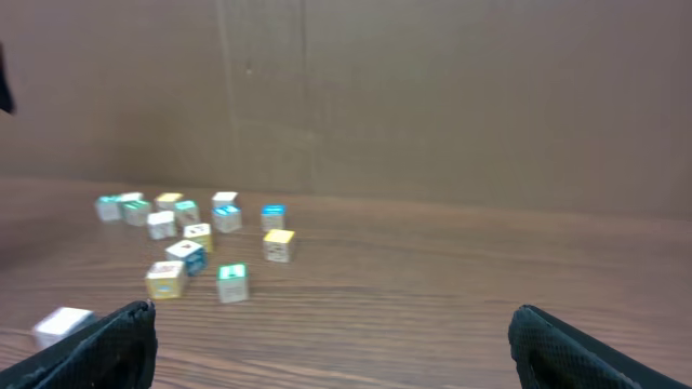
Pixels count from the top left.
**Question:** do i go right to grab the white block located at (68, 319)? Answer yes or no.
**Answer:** no

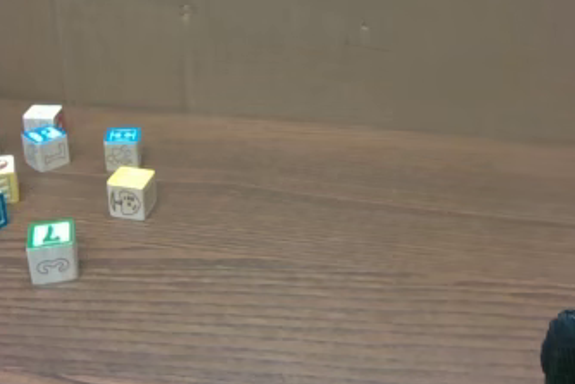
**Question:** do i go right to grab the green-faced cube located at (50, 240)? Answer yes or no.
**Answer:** no

